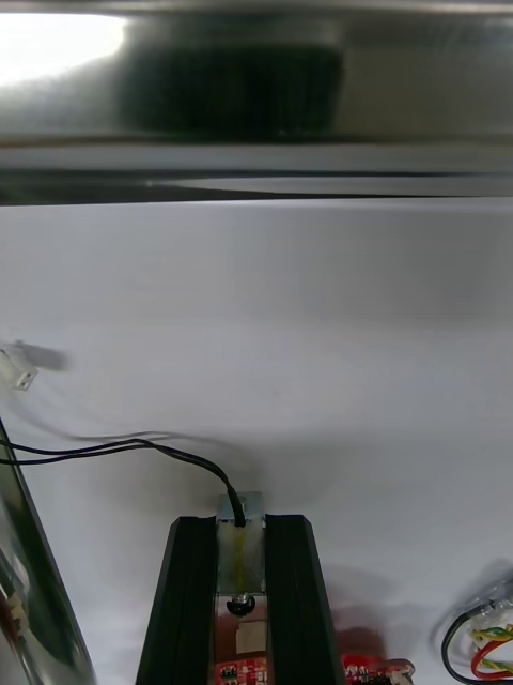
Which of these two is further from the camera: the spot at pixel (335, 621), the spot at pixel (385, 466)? spot at pixel (335, 621)
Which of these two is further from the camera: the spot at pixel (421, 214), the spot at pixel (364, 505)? spot at pixel (364, 505)
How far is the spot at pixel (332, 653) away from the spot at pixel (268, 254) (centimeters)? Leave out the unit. 6.9
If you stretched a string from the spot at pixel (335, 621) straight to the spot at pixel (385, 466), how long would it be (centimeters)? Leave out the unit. 7.2
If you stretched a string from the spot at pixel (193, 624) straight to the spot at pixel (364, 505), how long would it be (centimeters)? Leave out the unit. 5.5
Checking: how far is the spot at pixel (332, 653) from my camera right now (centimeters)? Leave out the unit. 7.0
